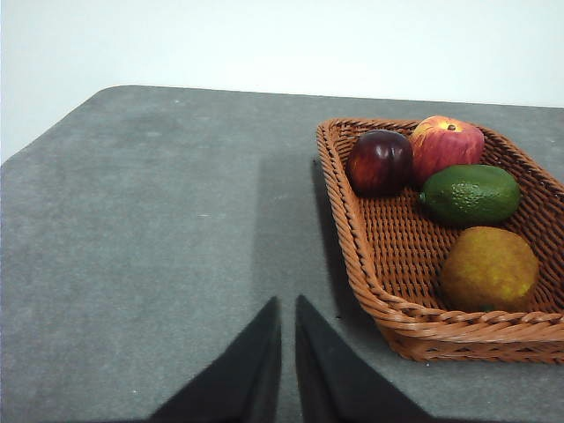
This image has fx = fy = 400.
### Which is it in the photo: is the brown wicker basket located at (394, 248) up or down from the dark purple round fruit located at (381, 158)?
down

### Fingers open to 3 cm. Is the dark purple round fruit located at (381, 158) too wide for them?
Yes

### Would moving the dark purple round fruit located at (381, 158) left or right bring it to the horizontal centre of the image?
left

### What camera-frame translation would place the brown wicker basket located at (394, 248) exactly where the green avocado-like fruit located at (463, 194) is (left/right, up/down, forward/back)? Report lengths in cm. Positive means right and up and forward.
+5.8, +4.5, +0.6

